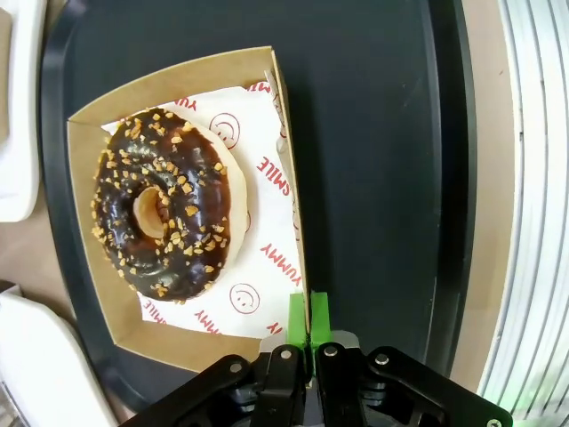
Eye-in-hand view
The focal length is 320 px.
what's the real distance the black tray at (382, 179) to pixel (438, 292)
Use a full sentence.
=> From the black tray at (382, 179) to pixel (438, 292) it is 0.06 m.
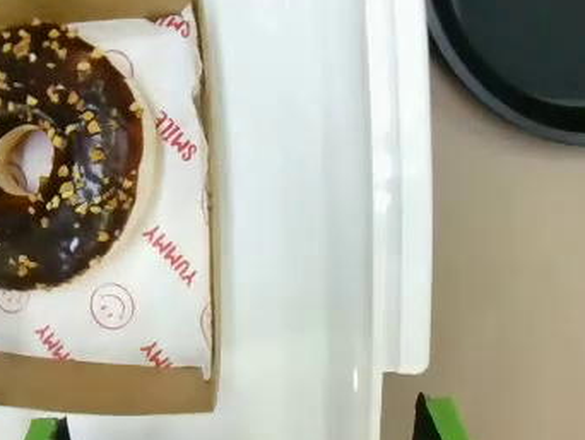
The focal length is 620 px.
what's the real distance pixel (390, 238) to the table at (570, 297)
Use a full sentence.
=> From pixel (390, 238) to the table at (570, 297) it is 0.08 m.
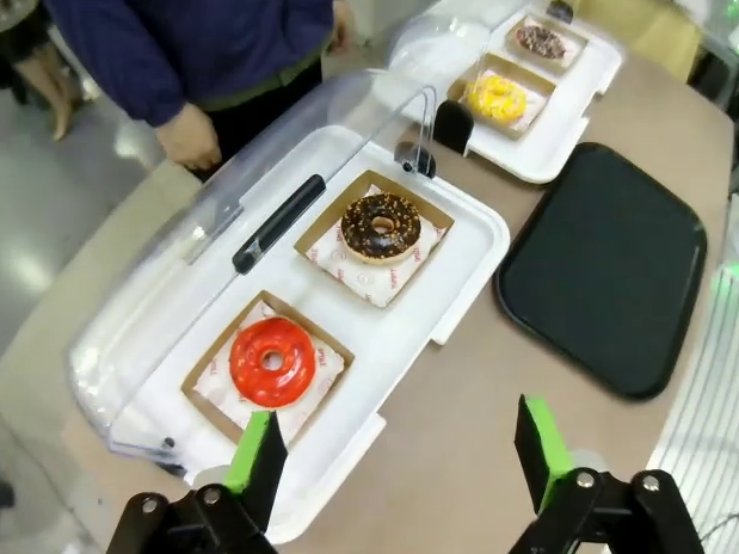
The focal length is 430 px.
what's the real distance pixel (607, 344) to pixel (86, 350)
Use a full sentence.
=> From pixel (607, 344) to pixel (86, 350) it is 0.54 m.
